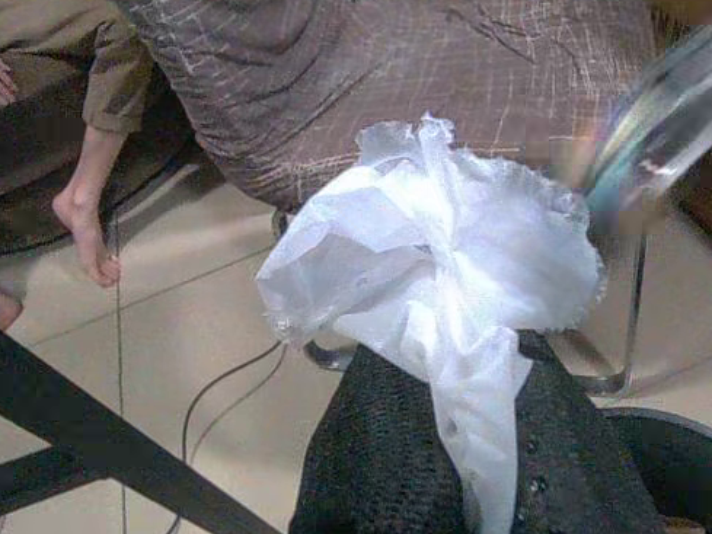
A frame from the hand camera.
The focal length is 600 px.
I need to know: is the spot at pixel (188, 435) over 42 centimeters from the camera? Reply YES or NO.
YES

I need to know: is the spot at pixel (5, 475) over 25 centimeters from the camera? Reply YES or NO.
YES

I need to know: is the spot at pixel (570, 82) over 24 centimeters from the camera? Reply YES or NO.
YES

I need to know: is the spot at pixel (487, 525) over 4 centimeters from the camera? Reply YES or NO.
YES

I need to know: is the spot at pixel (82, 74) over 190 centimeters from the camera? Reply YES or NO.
NO

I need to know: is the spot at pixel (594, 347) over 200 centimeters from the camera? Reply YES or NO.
NO

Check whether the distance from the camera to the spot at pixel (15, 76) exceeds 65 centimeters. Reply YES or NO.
YES

